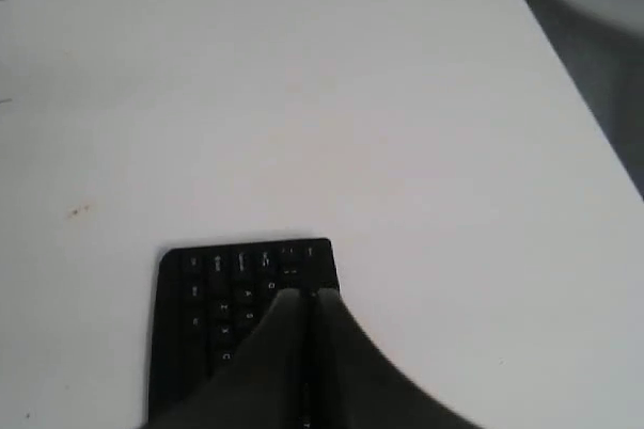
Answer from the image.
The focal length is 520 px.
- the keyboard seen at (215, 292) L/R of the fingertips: left
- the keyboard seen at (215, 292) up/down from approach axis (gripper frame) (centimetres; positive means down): 13.0
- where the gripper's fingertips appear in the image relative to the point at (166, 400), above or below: above
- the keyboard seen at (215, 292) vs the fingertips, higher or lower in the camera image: higher
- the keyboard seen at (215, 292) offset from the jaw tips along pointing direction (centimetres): 25.8
